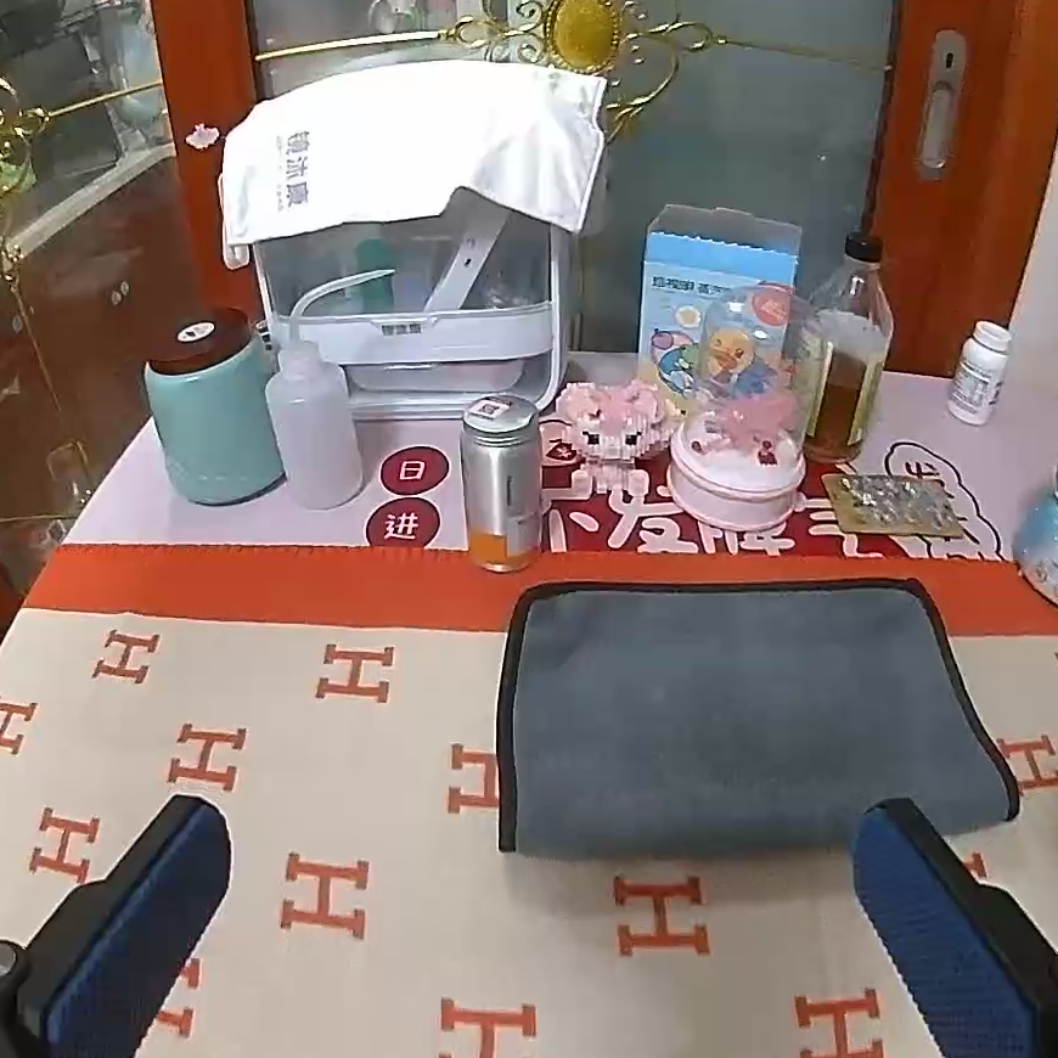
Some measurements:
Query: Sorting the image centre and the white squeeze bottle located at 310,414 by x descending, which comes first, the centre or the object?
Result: the centre
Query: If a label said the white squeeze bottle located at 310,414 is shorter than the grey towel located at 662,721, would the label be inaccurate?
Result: no
